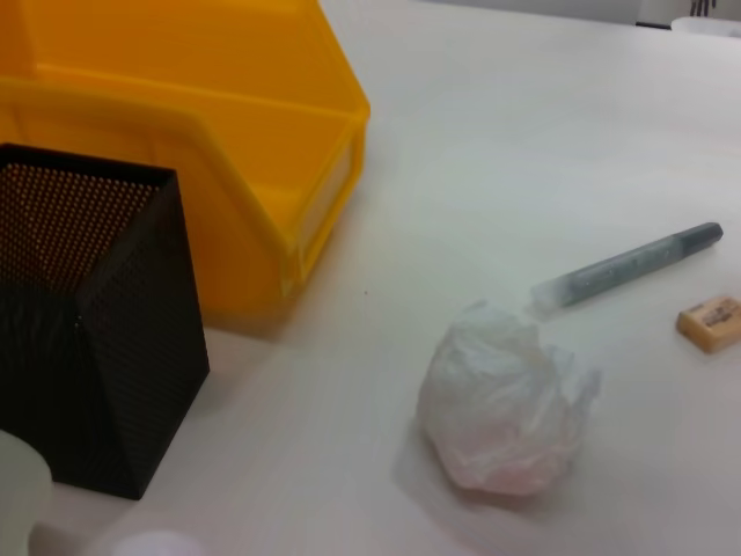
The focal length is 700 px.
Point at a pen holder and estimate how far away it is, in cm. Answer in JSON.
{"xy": [104, 361], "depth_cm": 22.8}
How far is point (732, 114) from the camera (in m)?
0.544
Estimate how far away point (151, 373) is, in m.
0.264
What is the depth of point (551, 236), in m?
0.416
